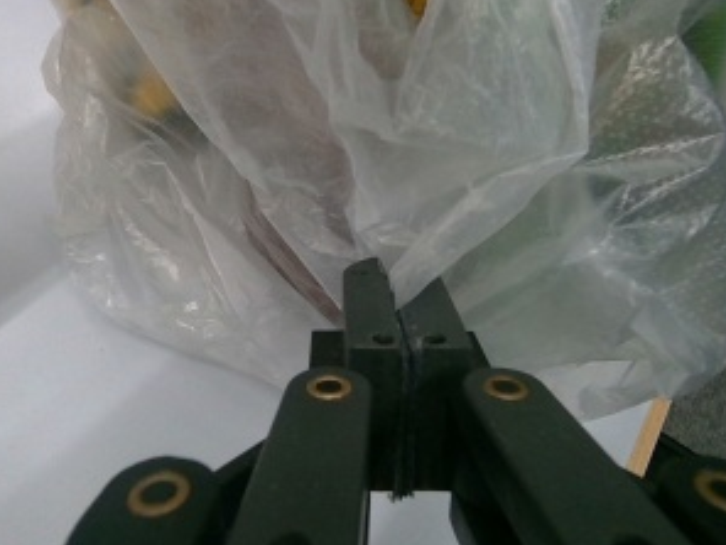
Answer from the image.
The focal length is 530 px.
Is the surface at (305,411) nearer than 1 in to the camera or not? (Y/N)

N.

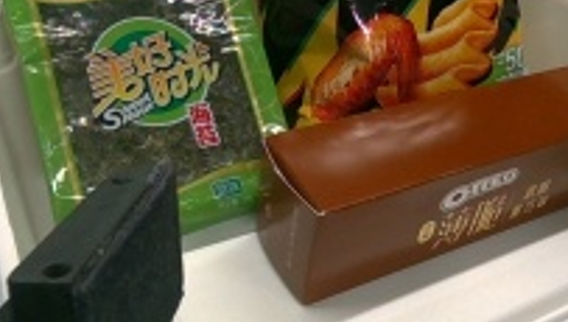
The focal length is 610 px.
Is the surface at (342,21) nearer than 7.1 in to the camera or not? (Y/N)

N.

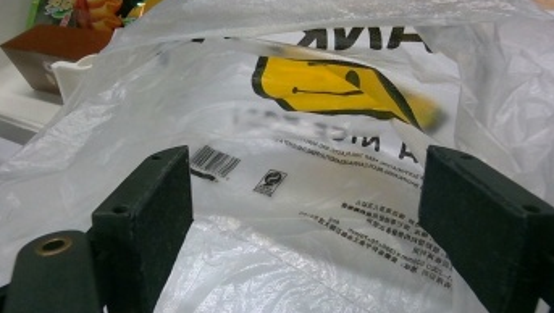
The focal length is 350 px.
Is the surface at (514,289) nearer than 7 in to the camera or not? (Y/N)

Y.

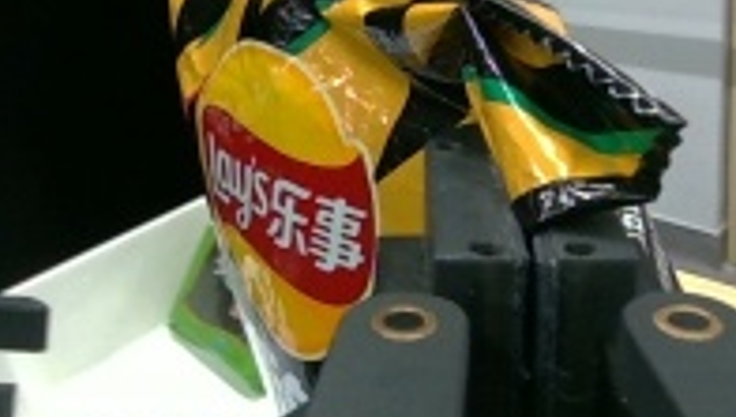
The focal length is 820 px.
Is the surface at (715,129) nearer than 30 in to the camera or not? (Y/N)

N.

